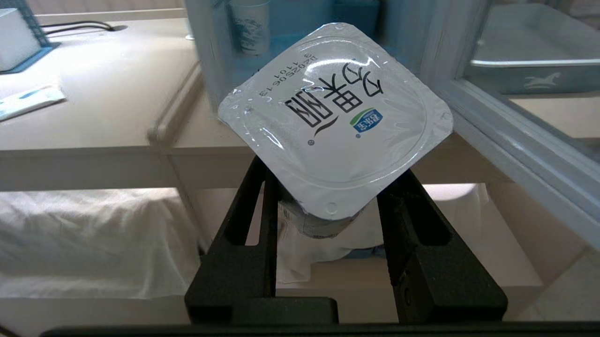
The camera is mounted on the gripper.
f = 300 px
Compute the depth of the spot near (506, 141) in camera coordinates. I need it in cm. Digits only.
36.0
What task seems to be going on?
The gripper seems to be picking up or moving a small sealed cup.
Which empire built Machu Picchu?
The Inca Empire
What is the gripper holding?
It is holding a small cup with a white sealed lid that has Chinese characters on it.
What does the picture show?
A black gripper holds a small cup with a white printed lid in front of pale surfaces and a light-blue-framed structure.
